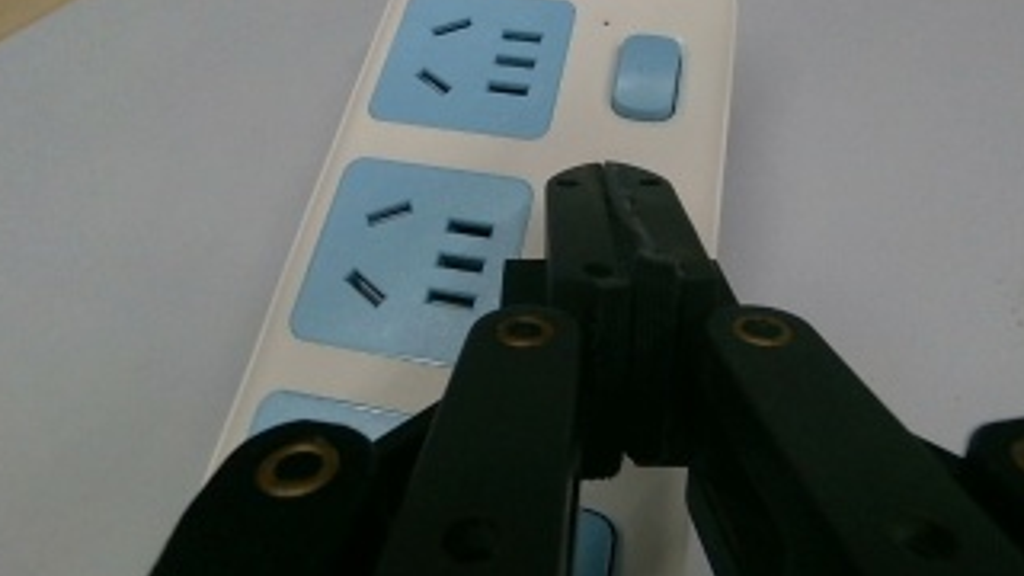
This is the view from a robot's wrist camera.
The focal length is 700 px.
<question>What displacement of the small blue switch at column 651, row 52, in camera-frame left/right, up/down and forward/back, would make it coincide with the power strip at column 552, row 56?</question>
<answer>0.018 m to the left, 0.000 m down and 0.002 m forward</answer>
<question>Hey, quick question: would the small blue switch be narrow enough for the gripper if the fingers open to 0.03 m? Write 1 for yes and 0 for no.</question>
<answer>1</answer>
